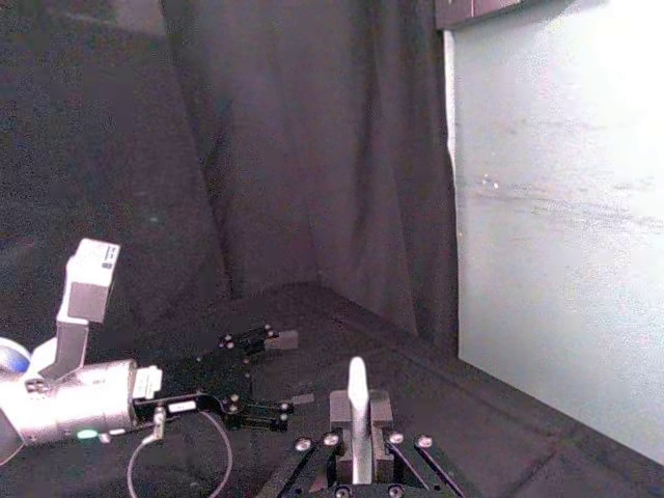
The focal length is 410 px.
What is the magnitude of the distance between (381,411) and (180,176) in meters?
0.676

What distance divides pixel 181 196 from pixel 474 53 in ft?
1.966

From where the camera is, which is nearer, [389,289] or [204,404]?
[204,404]

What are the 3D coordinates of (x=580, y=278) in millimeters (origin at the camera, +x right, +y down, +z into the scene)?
(423, 50, 689)

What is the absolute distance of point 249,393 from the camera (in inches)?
13.90

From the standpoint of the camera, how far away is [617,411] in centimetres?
69.3

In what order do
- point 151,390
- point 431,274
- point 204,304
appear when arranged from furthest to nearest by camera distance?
1. point 431,274
2. point 204,304
3. point 151,390

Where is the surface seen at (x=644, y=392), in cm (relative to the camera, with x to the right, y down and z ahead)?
(50.2, 23.0, 64.9)

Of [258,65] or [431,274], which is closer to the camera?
[258,65]

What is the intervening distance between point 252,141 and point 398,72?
1.027 feet

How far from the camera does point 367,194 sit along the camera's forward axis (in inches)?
33.99

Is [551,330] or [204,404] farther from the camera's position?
[551,330]

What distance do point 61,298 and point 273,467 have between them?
0.513 m

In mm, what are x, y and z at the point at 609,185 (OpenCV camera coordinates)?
(424, -98, 617)

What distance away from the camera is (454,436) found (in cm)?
43.0

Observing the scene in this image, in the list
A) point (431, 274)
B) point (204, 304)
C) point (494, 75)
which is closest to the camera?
point (494, 75)

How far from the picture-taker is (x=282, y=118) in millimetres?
779

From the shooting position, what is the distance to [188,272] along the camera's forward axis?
779mm

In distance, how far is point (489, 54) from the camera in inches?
28.61

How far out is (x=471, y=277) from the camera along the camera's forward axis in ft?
2.915

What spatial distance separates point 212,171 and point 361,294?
1.365 ft

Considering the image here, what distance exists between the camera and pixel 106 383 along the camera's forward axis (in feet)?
1.074

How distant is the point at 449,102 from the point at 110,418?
76.9cm
